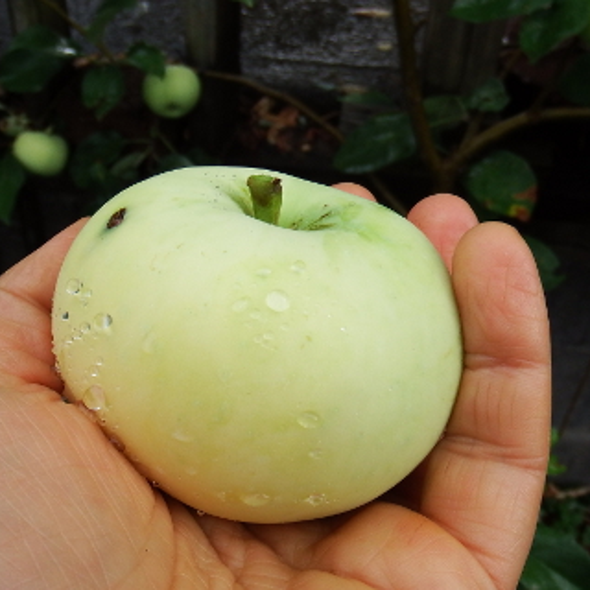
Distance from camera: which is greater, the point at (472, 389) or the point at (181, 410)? the point at (472, 389)
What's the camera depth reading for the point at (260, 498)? 20.2 cm
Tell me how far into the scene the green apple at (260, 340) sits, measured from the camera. 18.9 cm
